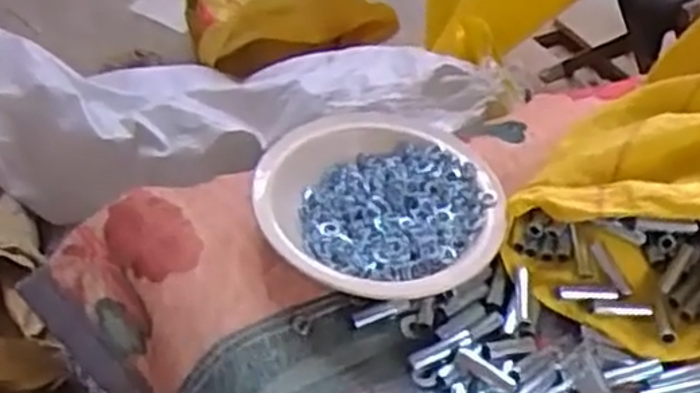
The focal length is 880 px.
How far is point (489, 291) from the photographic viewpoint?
597mm

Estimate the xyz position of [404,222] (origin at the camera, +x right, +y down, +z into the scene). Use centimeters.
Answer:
(3.7, 1.8, 59.2)

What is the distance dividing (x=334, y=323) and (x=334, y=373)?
0.123ft

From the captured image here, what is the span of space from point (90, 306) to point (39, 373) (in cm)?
18.4

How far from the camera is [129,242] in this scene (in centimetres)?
59.5

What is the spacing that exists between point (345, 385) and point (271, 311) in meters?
0.067

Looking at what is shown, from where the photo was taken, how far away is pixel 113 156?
3.069ft

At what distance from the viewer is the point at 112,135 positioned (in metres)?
0.939

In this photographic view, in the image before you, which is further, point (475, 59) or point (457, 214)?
point (475, 59)

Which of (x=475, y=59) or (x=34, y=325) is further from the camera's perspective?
(x=475, y=59)

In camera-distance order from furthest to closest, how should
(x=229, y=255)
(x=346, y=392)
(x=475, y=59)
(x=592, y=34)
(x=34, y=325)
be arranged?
(x=592, y=34)
(x=475, y=59)
(x=34, y=325)
(x=229, y=255)
(x=346, y=392)

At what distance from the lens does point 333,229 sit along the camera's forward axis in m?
0.589

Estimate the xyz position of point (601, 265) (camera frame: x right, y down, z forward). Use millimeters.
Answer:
(176, 49, 612)

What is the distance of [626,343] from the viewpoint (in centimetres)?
58.2

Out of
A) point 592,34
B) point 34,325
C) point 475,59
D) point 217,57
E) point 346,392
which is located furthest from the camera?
point 592,34

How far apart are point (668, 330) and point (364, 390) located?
0.686ft

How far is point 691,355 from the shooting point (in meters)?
0.573

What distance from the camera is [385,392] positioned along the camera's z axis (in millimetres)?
543

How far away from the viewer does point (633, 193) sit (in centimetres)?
57.1

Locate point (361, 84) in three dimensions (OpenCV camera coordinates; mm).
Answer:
(12, -121, 946)

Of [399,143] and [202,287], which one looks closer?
[202,287]

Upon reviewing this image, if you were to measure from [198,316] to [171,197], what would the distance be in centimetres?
10.6

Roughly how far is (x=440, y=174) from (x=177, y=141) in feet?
1.312
